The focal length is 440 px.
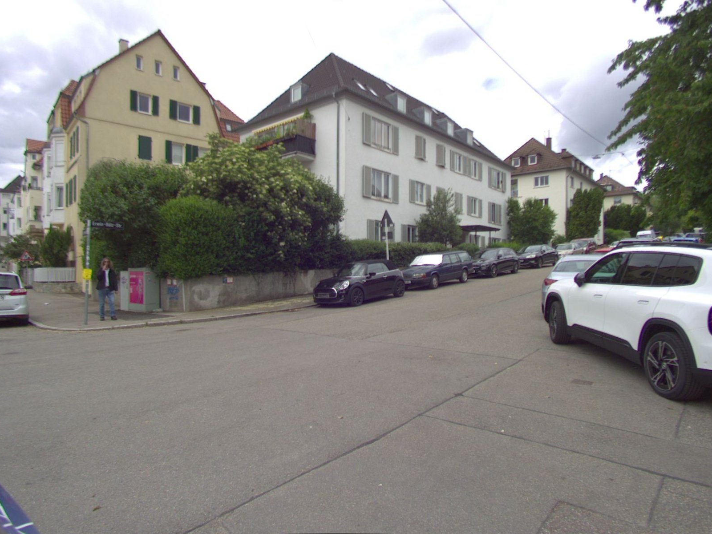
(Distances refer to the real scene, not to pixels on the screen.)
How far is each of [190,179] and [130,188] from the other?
1.89 metres

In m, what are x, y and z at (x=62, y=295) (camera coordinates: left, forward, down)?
(18.30, 27.03, 1.71)

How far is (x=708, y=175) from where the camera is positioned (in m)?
8.49

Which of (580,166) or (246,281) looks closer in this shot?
(246,281)

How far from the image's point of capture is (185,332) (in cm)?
963

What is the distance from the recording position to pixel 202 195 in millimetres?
15366

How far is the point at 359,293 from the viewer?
1473 centimetres

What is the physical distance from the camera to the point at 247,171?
15392mm

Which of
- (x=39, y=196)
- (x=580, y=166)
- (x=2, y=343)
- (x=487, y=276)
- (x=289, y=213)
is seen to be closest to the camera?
(x=2, y=343)

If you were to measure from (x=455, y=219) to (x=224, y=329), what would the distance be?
20.5 metres

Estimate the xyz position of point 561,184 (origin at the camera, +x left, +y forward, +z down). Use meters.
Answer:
(-24.90, 54.74, -9.72)

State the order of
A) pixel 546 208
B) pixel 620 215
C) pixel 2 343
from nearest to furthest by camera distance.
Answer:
pixel 2 343, pixel 546 208, pixel 620 215

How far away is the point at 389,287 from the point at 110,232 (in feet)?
31.7

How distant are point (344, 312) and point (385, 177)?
17011mm

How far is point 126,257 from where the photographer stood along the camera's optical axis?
16.1m

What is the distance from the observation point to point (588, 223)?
52028mm

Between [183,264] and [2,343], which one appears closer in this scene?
[2,343]

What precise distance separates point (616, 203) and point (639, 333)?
8486cm

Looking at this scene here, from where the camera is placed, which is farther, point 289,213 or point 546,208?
point 546,208

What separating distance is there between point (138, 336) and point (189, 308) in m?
4.69

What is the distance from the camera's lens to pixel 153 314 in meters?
13.1

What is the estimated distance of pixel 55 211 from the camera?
108 ft

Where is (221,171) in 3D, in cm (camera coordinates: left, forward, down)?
(448, 1465, -310)
